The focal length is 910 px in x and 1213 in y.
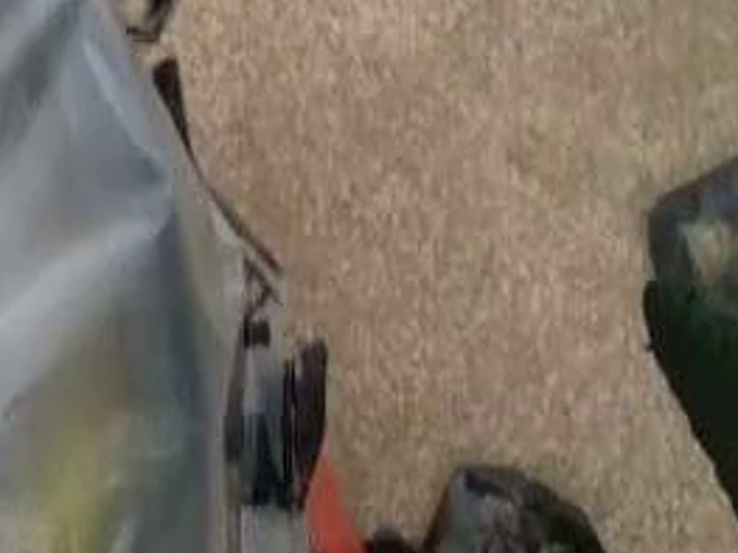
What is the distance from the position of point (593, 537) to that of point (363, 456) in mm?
82

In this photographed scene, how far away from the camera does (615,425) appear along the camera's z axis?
33.5cm

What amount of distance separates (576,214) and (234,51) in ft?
0.520

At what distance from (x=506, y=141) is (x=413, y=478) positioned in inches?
4.14

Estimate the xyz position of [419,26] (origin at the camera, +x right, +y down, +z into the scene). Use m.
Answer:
(0.019, -0.078, 0.395)

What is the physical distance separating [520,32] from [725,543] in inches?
6.32

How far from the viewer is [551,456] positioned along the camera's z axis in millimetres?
336

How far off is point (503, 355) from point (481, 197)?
0.160ft

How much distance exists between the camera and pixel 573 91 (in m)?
0.373

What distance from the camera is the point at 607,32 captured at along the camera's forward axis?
1.236 feet

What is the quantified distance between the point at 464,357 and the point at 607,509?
0.062m

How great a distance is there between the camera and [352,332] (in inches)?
14.44

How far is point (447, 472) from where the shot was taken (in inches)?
13.53

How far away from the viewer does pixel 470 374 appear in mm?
352

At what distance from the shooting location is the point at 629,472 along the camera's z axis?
0.329 meters

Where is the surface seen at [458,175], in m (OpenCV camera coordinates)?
(0.033, -0.030, 0.374)

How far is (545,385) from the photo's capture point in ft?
1.128

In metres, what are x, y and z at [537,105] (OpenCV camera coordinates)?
(0.062, -0.050, 0.375)
